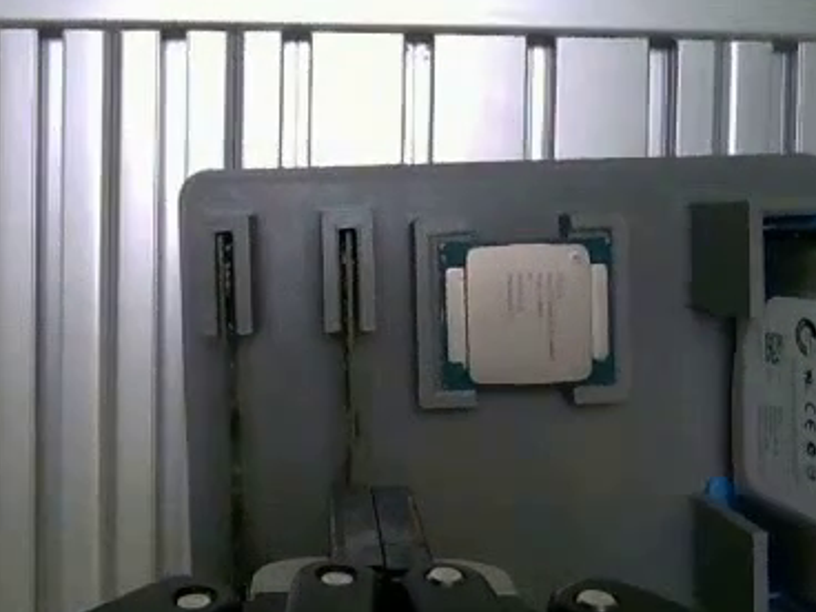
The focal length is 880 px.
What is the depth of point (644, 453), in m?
0.276
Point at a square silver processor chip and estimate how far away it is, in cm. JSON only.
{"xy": [526, 289], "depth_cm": 26.1}
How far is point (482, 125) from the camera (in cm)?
28.2
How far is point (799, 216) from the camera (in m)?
0.238
